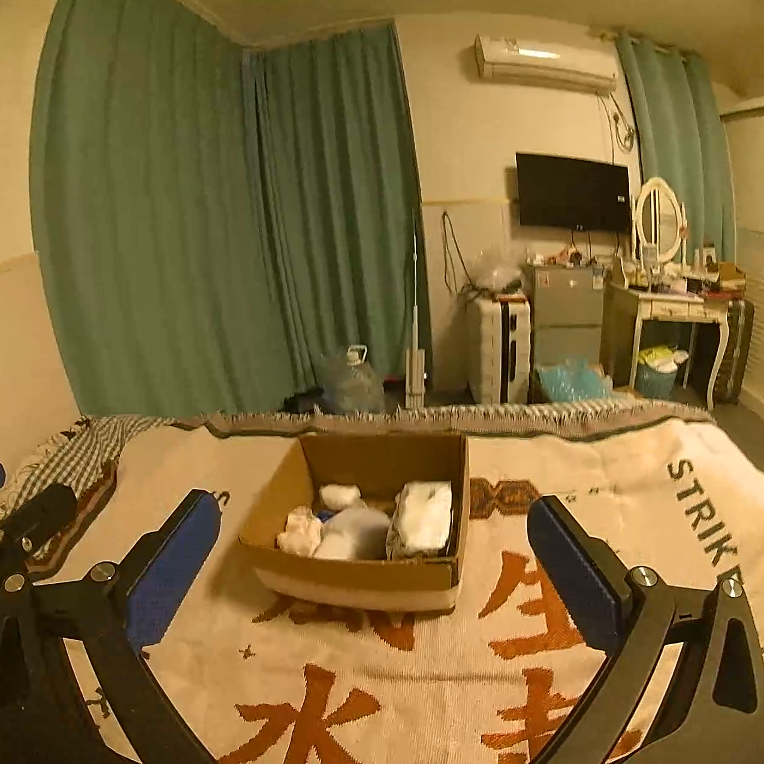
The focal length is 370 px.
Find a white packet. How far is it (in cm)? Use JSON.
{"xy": [423, 515], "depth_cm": 31.3}
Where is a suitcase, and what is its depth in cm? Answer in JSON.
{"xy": [498, 350], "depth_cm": 173.6}
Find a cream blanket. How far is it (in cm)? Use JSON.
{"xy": [633, 527], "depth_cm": 36.4}
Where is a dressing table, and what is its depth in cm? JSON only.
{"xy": [675, 314], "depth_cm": 145.0}
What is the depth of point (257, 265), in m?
1.97
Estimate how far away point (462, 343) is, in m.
2.17
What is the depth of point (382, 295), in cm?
220.8
